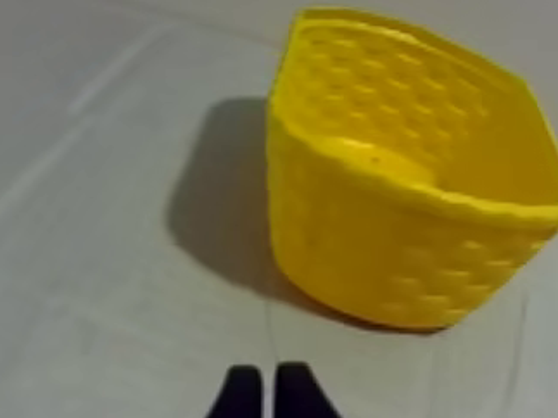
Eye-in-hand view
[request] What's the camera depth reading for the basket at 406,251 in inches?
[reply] About 13.8 inches
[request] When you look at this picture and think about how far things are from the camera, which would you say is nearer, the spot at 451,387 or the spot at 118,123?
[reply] The spot at 451,387
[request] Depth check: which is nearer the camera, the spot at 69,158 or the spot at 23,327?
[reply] The spot at 23,327
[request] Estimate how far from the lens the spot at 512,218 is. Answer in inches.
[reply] About 13.1 inches
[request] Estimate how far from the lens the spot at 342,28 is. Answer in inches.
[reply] About 19.7 inches
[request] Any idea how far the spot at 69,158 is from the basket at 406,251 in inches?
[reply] About 10.0 inches
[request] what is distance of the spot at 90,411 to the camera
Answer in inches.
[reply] About 12.2 inches
